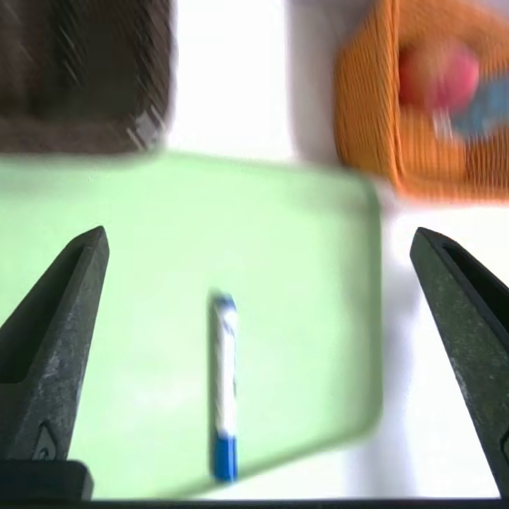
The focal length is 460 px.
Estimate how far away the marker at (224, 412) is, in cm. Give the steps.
Physical size ≈ 14.8 cm
Edge pixels: (224, 481), (226, 295)
Size in pixels = √((226 − 224)² + (481 − 295)²) = 186 px
Depth = focal length × physical size ÷ size in pixels = 460 × 14.8 ÷ 186 = 36.6 cm
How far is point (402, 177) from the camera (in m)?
0.379
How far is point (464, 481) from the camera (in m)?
0.577
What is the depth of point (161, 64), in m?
0.240
